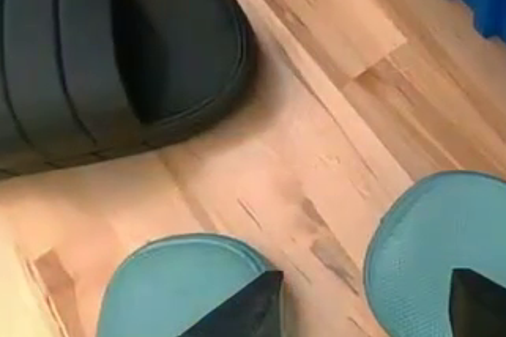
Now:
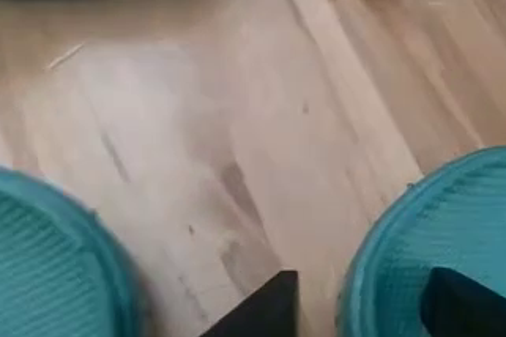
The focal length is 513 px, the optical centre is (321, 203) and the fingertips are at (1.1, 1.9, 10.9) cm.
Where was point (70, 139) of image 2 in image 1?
[224, 209]
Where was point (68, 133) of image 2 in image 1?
[222, 206]
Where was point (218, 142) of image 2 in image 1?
[295, 190]
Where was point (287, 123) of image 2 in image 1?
[329, 170]
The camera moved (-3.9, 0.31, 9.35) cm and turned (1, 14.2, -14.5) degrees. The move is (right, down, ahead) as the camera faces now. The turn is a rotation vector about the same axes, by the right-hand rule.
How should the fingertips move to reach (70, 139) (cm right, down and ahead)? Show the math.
Same point in image 1: (224, 209)
Lens distortion: small, but the parallax is too slight for a reliable depth
Depth ≈ 11.3 cm
Right of the camera = (x - centre x) * depth / focal length = (70 - 321) * 11.3 / 513 = -5.5 cm
Down from the camera = (y - centre y) * depth / focal length = (139 - 203) * 11.3 / 513 = -1.4 cm
From the fingertips = (right, down, depth) - fingertips = (-5.5, -1.4, 11.3) - (1.1, 1.9, 10.9) = (-6.6, -3.3, 0.4) cm
Would closing now pinch that exact spot? no
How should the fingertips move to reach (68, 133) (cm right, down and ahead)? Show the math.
Same point in image 1: (222, 206)
Lens distortion: small
Corrected for the turn = (222, 206) rotated by (-1, -14.2, 14.5) degrees = (83, 172)
Disparity in y = 172 - 133 = 39 px
Pixels from centre = 172 - 203 = -31 px
Depth = (focal length * move down - pixels from centre * move ahead) / disparity = (513 * 0.31 - (-31) * 9.35) / 39 = (159.03 - (-289.85)) / 39 = 448.88 / 39 = 11.5 cm
Right of the camera = (x - centre x) * depth / focal length = (68 - 321) * 11.5 / 513 = -5.7 cm
Down from the camera = (y - centre y) * depth / focal length = (133 - 203) * 11.5 / 513 = -1.6 cm
From the fingertips = (right, down, depth) - fingertips = (-5.7, -1.6, 11.5) - (1.1, 1.9, 10.9) = (-6.8, -3.5, 0.6) cm
Would closing now pinch that exact spot? no
